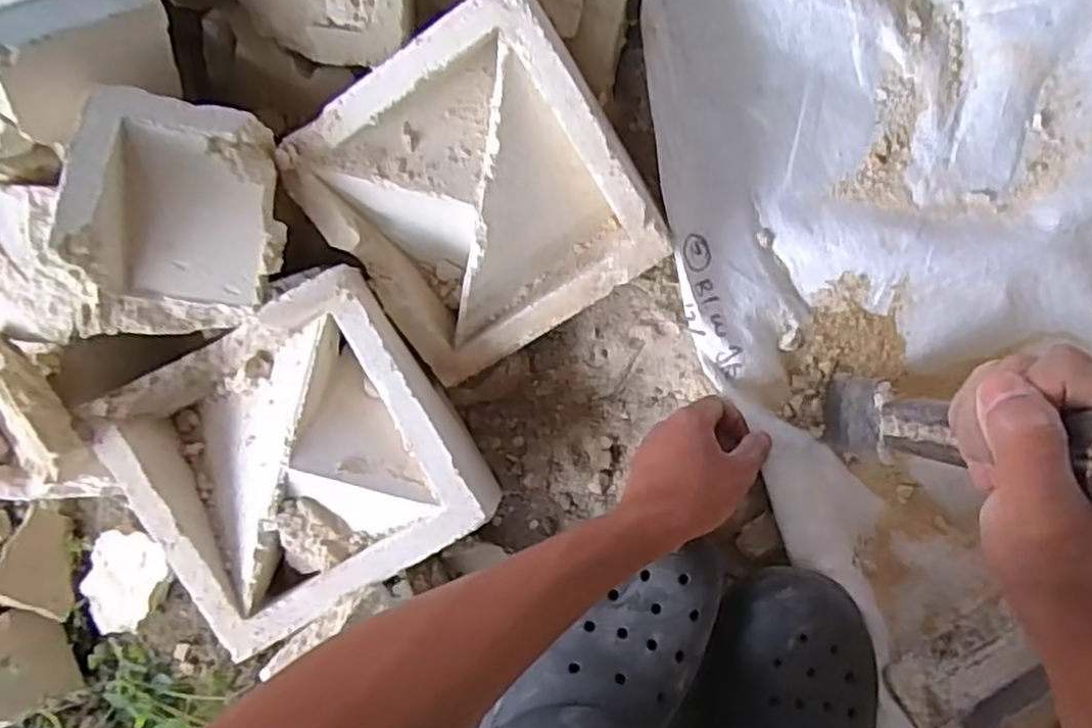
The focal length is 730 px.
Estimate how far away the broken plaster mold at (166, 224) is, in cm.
43.7
